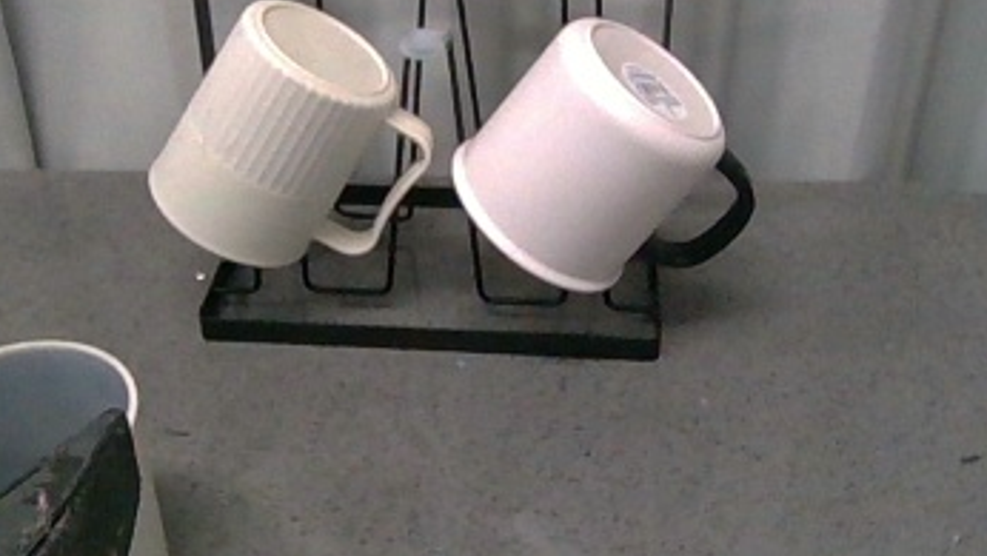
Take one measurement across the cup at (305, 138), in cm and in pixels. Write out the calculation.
Actual size ≈ 11.6 cm
Edges: (231, 260), (365, 41)
Size in pixels = √((365 − 231)² + (260 − 41)²) = 257 px
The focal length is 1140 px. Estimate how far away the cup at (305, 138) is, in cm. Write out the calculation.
Depth = focal length × actual size ÷ size in pixels = 1140 × 11.6 ÷ 257 = 51.5 cm
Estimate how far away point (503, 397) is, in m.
0.527
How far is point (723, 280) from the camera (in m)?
0.610
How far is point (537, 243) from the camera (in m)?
0.482
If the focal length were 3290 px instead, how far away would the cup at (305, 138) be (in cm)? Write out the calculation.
Depth = focal length × actual size ÷ size in pixels = 3290 × 11.6 ÷ 257 = 148.5 cm
